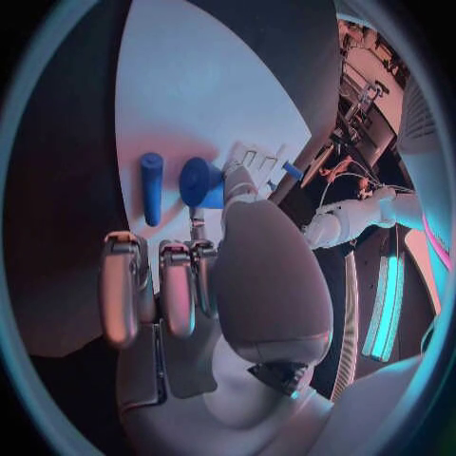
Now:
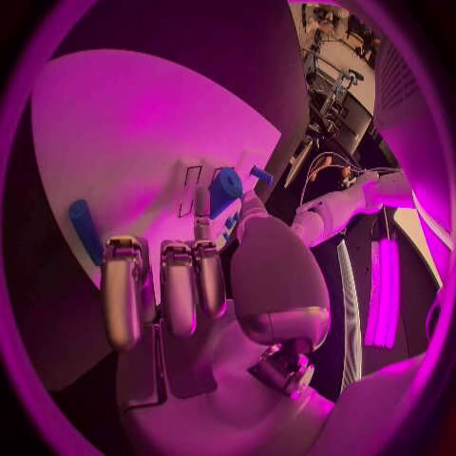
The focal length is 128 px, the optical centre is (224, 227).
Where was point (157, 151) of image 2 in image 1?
[226, 128]
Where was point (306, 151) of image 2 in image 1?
[326, 154]
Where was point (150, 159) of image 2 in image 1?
[220, 133]
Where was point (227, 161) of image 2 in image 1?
[271, 152]
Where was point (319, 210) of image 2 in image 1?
[337, 214]
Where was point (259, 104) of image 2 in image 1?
[303, 106]
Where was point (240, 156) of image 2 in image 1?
[280, 148]
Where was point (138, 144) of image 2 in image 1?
[215, 116]
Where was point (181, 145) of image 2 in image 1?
[244, 128]
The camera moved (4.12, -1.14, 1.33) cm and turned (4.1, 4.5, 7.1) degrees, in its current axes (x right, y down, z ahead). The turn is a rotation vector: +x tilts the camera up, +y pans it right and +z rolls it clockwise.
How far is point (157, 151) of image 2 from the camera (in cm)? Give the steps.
Same point in image 1: (226, 128)
Lens distortion: too large to triangulate
Depth by eye ≈ 9.0 cm
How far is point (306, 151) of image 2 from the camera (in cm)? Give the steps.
Same point in image 1: (326, 154)
Lens distortion: too large to triangulate
Depth by eye ≈ 132.2 cm
